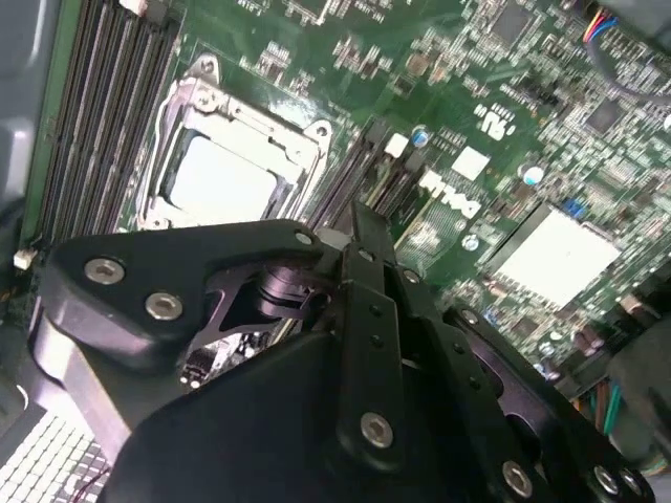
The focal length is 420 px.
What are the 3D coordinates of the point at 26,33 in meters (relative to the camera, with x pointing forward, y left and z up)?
(0.164, 0.123, 0.086)

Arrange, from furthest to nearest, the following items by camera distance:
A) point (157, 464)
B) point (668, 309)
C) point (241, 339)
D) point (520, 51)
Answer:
point (241, 339), point (668, 309), point (520, 51), point (157, 464)

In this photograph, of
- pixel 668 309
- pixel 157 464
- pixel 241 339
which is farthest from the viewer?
pixel 241 339

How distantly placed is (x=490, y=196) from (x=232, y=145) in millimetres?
123

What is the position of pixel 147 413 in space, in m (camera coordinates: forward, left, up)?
(0.064, 0.029, -0.025)

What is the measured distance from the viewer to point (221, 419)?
6.2 cm

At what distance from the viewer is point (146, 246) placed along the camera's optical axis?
0.275 ft

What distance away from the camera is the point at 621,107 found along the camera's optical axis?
175 millimetres

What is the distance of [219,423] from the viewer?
0.06 meters

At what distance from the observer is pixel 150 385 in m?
0.07

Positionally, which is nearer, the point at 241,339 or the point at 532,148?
the point at 532,148

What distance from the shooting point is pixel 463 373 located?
0.293 feet

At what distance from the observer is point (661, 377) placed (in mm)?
186

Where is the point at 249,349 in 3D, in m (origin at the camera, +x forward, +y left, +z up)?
(0.252, 0.052, -0.061)

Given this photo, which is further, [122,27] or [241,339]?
[241,339]

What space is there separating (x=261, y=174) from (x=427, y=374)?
13.0 centimetres

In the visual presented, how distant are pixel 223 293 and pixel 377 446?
0.05 m

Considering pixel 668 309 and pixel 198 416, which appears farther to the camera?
pixel 668 309

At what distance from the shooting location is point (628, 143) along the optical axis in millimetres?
182

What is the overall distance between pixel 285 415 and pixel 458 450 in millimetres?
31

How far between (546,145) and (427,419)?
15.2cm

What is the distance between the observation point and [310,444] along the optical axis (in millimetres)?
65

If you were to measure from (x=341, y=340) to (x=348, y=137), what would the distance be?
12.6 cm
